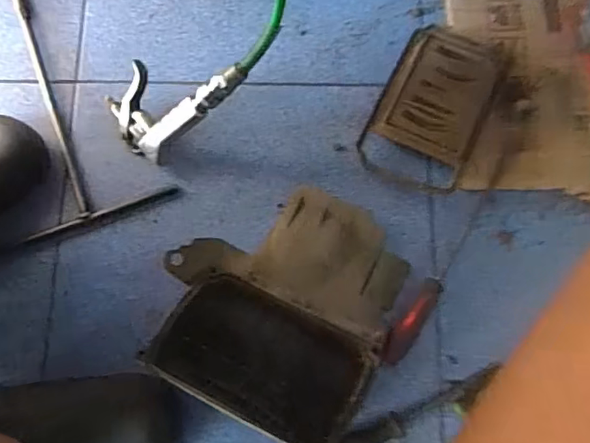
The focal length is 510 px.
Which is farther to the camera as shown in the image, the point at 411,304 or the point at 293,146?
the point at 293,146

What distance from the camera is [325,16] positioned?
60.4 cm

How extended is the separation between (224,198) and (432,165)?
224 mm

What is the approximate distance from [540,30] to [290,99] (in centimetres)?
30.2

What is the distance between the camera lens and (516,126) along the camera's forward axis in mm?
555

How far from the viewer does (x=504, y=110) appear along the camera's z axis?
55.3 cm

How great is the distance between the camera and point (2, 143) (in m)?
0.518

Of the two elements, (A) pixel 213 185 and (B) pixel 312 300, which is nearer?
(B) pixel 312 300

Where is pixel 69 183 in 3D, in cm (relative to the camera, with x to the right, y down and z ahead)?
(-24.9, -4.2, 56.2)

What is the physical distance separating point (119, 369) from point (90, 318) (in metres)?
0.061

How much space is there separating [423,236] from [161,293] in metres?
0.284

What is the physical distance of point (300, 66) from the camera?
590mm

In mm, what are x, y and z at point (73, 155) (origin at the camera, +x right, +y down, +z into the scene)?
(-244, -73, 564)

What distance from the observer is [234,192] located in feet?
1.831

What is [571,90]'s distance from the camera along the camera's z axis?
1.879ft

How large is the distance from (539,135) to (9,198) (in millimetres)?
571

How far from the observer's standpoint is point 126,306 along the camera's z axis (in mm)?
529

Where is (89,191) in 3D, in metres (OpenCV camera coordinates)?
(-0.224, -0.033, 0.558)

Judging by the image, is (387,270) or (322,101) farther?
(322,101)

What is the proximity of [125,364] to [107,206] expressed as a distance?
168 mm

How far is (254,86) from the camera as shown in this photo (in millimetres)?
582
